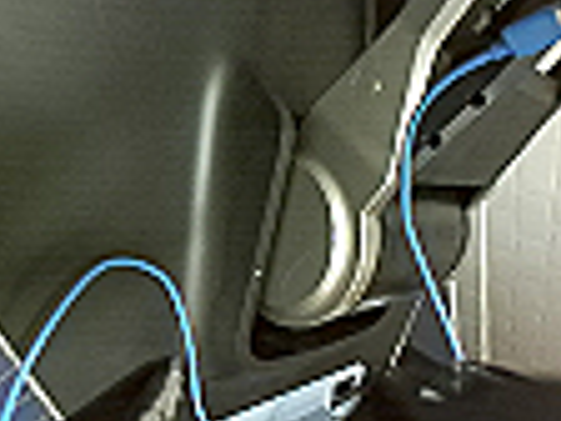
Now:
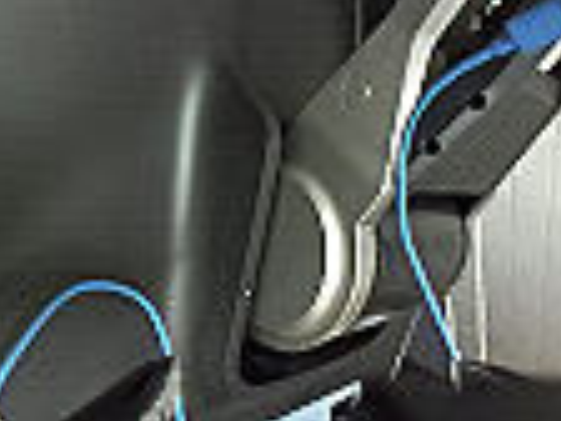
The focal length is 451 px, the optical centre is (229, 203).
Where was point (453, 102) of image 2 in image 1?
[457, 99]
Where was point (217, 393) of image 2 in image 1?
[229, 367]
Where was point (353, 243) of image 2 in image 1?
[358, 229]
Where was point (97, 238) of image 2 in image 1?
[124, 219]
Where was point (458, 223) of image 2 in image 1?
[458, 213]
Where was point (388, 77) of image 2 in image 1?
[397, 74]
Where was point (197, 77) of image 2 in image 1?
[218, 74]
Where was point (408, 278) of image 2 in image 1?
[408, 262]
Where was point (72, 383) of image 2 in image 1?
[99, 351]
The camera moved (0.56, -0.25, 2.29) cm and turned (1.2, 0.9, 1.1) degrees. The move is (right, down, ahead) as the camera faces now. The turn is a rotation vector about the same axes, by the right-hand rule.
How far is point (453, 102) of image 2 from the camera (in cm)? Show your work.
In image 1: (457, 99)
Lens distortion: small
Without the rotation = (457, 99) rotated by (-1.2, -0.9, -1.1) degrees = (445, 105)
Disparity in x = 445 - 453 = -8 px, too small to triangulate
Depth by eye: about 22.6 cm
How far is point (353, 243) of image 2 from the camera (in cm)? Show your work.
In image 1: (358, 229)
Lens distortion: small
Without the rotation = (358, 229) rotated by (-1.2, -0.9, -1.1) degrees = (351, 236)
Disparity in y = 236 - 243 = -7 px, too small to triangulate
Depth by eye: about 24.9 cm
